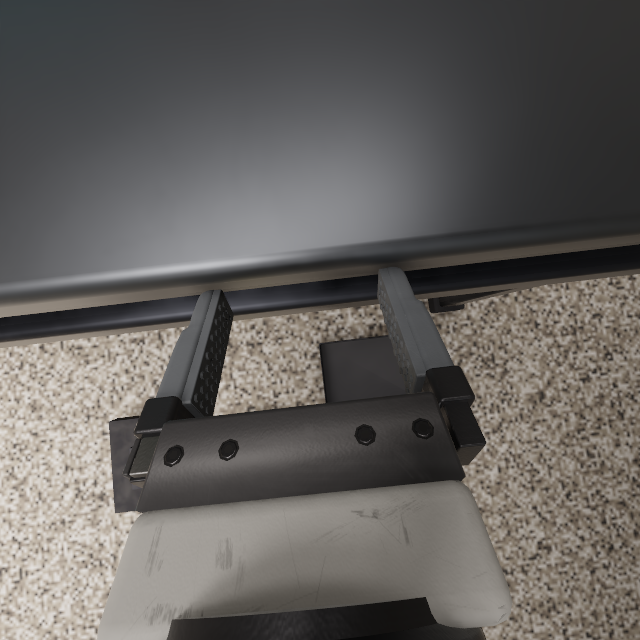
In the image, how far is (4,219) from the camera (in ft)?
0.359

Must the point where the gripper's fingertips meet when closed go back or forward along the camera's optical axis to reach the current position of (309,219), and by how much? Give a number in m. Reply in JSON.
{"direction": "back", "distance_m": 0.020}

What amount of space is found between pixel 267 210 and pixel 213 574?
10.7 centimetres

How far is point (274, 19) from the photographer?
0.378 ft

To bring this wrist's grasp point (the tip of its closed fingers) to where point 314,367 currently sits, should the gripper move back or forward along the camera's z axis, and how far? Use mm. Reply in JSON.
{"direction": "forward", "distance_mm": 819}

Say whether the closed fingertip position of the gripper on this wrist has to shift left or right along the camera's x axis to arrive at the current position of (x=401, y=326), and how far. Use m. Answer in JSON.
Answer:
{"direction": "right", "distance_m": 0.037}

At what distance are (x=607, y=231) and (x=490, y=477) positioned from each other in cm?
108.4

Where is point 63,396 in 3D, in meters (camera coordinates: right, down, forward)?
(-0.856, 0.255, 0.939)

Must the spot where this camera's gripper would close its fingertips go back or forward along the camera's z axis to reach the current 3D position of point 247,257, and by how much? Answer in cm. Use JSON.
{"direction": "back", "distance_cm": 2.0}

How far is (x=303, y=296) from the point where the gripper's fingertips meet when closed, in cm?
11.0

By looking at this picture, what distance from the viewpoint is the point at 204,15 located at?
0.115 metres

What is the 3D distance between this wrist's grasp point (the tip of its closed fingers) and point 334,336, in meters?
0.831

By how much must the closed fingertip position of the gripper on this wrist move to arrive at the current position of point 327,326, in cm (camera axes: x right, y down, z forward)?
(3.4, 3.5, 82.8)

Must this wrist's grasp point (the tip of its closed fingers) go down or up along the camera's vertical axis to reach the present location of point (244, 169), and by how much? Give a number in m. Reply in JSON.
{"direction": "up", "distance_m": 0.047}

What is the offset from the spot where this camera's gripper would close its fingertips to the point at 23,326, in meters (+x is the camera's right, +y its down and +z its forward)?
(-0.241, 0.018, 0.107)

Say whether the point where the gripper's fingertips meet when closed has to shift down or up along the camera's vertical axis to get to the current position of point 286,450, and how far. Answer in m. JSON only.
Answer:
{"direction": "down", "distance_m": 0.042}

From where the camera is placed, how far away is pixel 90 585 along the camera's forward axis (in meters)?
0.902

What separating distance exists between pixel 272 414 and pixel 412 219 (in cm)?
8.9

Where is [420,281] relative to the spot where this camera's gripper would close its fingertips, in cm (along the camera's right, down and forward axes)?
(9.4, -2.0, 11.1)

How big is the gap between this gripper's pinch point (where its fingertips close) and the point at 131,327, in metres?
0.193
